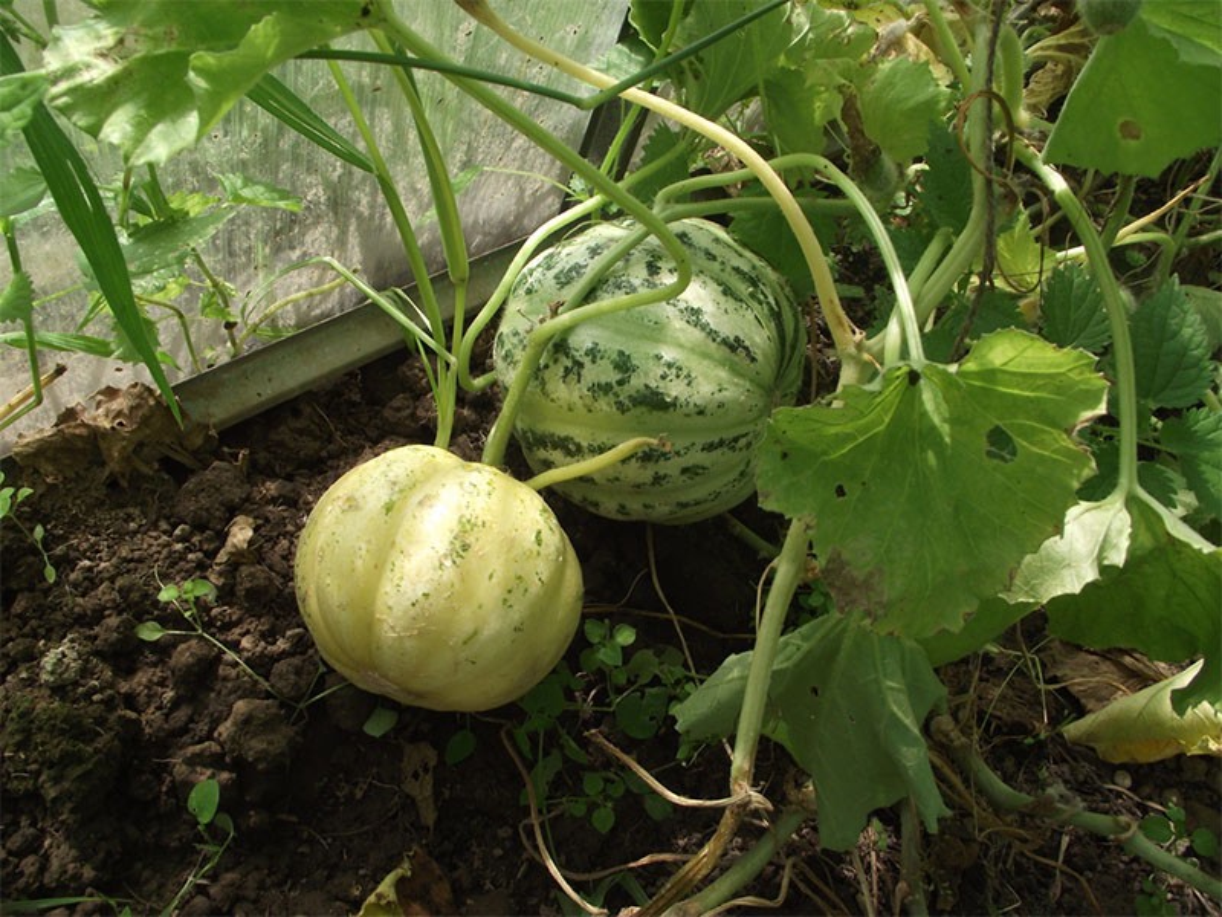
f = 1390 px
Any idea how wide the green striped pumpkin at pixel (656, 370) is?
(1) 16.0 cm (2) 30.0 cm
Answer: 1
Any idea how wide the large green leaf at pixel (935, 474) is?
(1) 13.5 cm (2) 26.8 cm
Answer: 1
Any idea how wide the pale yellow pumpkin at pixel (437, 581) is?
(1) 49.6 cm (2) 25.7 cm (3) 13.3 cm
Answer: 3
Roughly how long would you say the pumpkin stem at pixel (594, 462) is?
(1) 7.0 cm (2) 4.3 cm
Answer: 1
